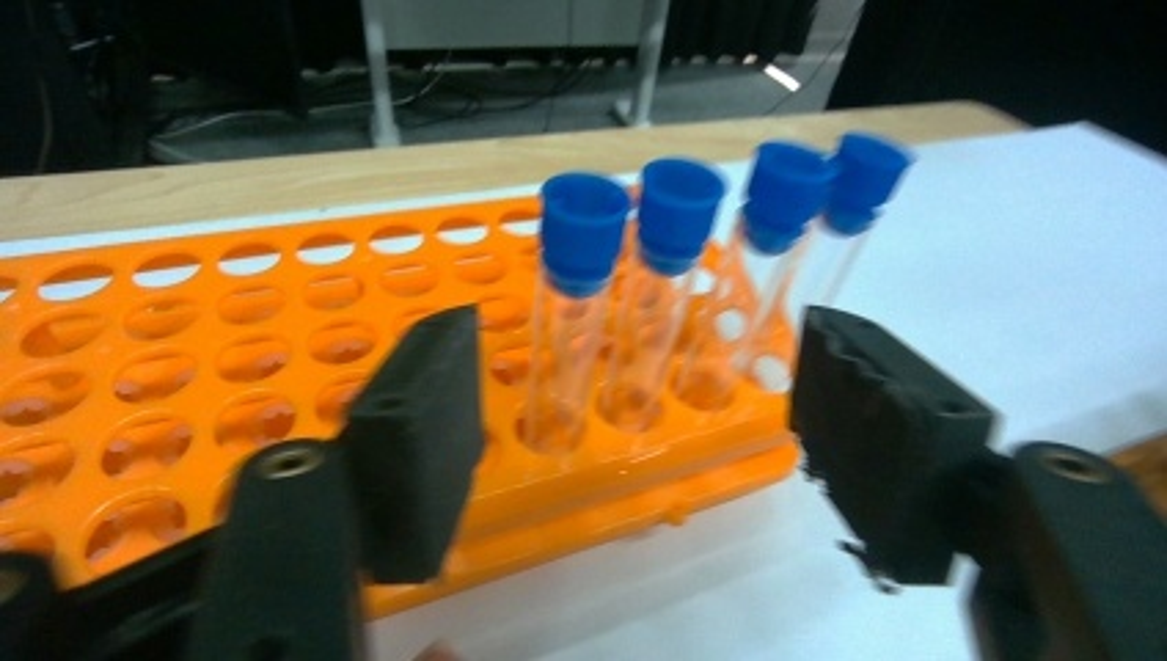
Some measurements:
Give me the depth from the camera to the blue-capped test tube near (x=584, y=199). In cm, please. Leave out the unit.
10.7

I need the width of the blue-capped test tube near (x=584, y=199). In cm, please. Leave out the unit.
1.4

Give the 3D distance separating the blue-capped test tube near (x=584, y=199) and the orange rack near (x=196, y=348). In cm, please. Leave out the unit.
11.8

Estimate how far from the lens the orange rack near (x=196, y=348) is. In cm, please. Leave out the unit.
15.8

